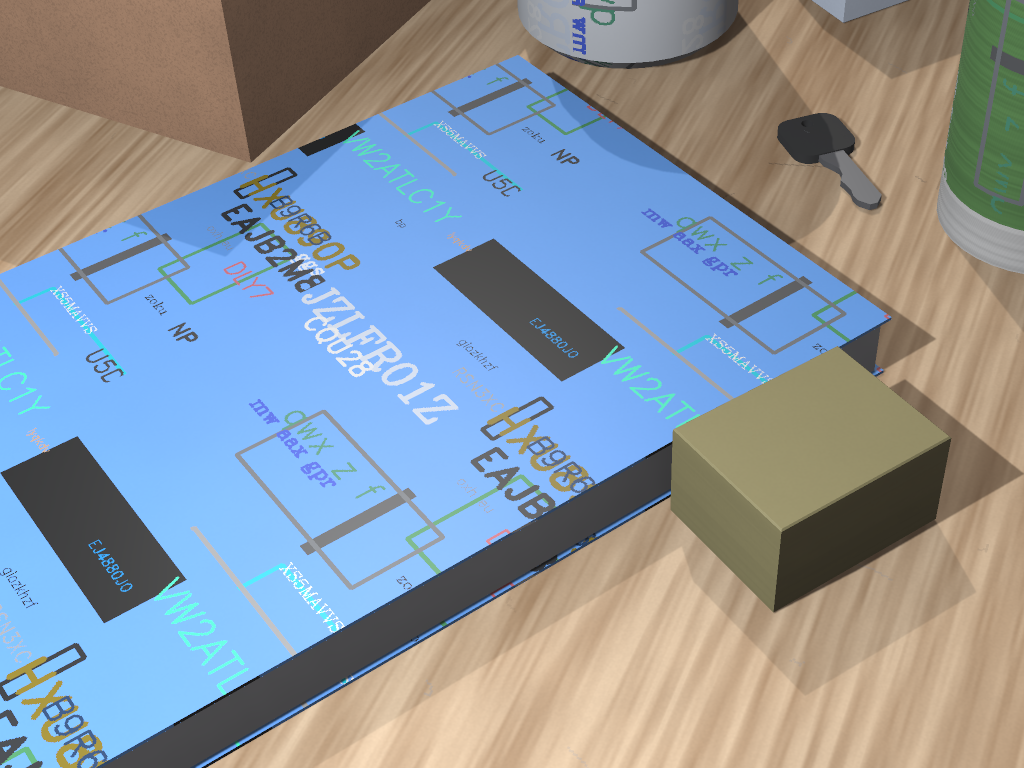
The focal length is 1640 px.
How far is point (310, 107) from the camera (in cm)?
55.1
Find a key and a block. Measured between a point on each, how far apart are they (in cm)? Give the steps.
Key: pixel (829, 151), depth: about 51.4 cm
Block: pixel (807, 476), depth: about 37.7 cm
Offset in the image plane: about 9.9 cm
Depth offset = 51.4 - 37.7 = 13.7 cm
Straight-line distance = sqrt(offset in the image plane^2 + depth offset^2) = sqrt(9.9^2 + 13.7^2) = 16.9 cm
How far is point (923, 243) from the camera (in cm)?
48.4
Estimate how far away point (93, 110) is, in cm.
55.3
